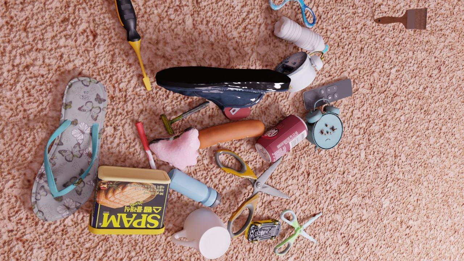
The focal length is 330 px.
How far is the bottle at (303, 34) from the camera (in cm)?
74.5
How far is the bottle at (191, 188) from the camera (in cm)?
69.6
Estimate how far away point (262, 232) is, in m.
0.768
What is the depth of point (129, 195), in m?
0.585
